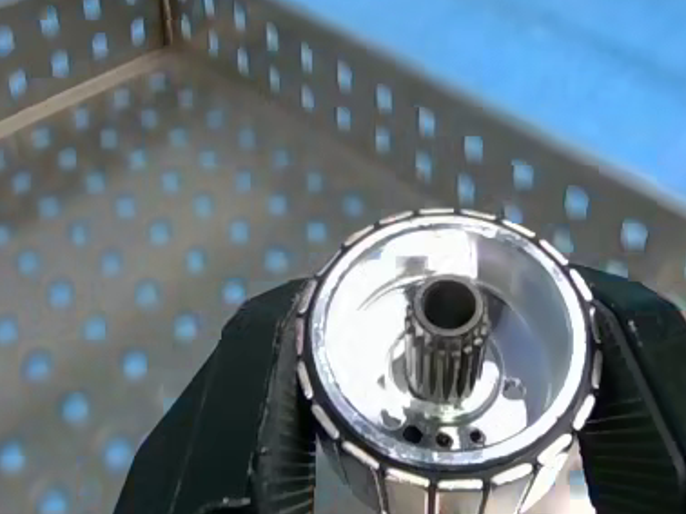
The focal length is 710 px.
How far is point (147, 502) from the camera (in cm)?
6.4
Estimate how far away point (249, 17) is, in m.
0.227
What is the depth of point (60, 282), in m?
0.188
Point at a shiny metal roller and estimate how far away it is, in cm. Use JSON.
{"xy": [443, 395], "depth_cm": 8.4}
